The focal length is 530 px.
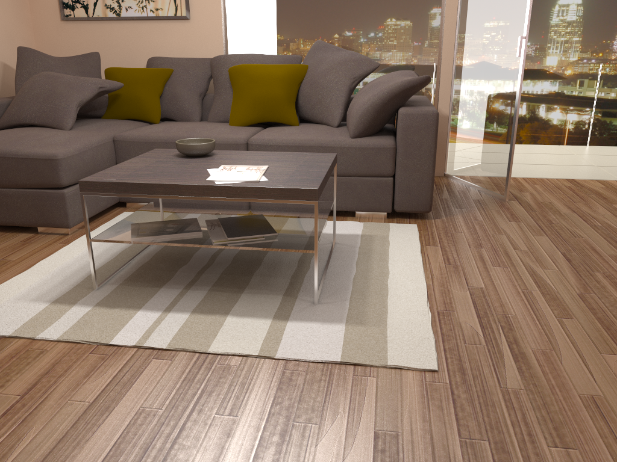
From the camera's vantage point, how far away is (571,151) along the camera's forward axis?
6.23 m

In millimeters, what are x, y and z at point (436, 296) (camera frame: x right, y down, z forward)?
(617, 315, 2574)

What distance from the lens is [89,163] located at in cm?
355

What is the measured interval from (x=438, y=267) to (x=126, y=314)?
162cm

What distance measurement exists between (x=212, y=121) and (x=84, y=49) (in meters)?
1.76

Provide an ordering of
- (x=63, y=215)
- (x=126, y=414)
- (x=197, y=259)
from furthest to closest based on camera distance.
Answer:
(x=63, y=215) > (x=197, y=259) > (x=126, y=414)

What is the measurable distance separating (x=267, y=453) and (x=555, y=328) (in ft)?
4.54

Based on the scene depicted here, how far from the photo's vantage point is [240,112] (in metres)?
4.15

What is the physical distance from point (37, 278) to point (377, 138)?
228 centimetres

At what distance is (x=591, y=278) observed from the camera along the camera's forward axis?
277cm

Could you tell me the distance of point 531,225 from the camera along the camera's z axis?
3606 mm

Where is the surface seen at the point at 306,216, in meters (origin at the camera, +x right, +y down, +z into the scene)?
(-0.01, -0.08, 2.90)

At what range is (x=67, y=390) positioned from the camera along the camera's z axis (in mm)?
1862

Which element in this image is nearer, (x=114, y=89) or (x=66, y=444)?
(x=66, y=444)

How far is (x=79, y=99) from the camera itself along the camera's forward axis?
3914mm

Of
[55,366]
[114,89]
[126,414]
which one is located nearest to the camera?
[126,414]

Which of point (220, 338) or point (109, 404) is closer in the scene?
point (109, 404)

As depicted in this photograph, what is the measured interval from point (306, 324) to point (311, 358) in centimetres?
27

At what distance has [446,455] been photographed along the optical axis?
5.12 ft

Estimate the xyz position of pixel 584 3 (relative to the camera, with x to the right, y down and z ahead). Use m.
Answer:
(3.92, -3.24, 7.60)

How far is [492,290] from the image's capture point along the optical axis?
8.63 feet

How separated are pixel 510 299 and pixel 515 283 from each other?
0.20 m
